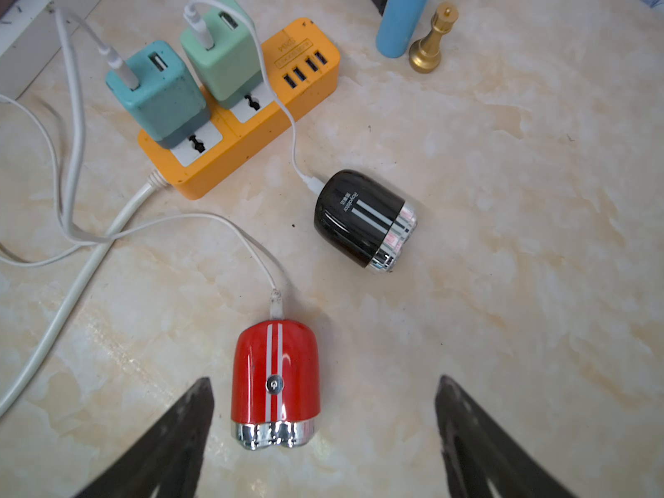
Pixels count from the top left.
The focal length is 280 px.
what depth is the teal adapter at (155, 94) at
around 14.9 centimeters
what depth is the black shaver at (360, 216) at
around 19.7 centimeters
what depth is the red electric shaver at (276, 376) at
around 17.3 centimeters
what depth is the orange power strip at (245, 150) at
around 21.6 centimeters
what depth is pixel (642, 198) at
around 26.3 centimeters
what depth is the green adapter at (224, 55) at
around 15.8 centimeters
